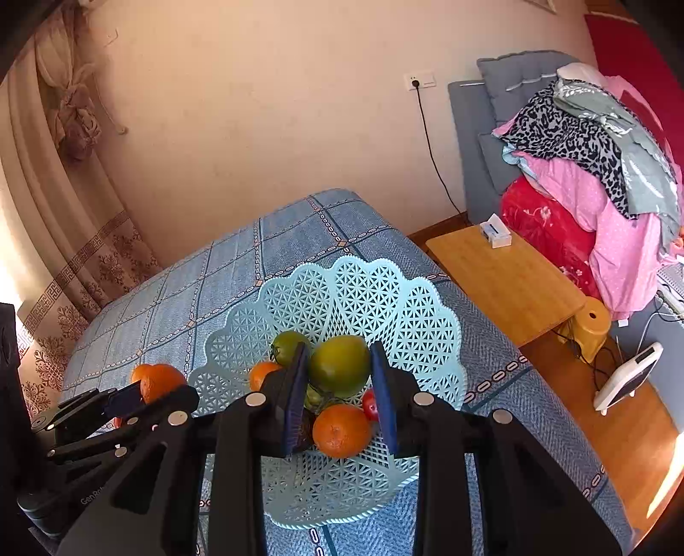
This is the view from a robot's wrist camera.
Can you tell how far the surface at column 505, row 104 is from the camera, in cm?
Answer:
89.2 cm
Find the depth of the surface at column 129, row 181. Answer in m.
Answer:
0.852 m
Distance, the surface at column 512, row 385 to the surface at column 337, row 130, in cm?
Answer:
117.3 cm
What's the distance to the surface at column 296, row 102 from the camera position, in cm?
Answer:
91.9 cm
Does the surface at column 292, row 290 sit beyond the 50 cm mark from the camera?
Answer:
no
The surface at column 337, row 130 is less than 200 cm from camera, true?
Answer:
yes
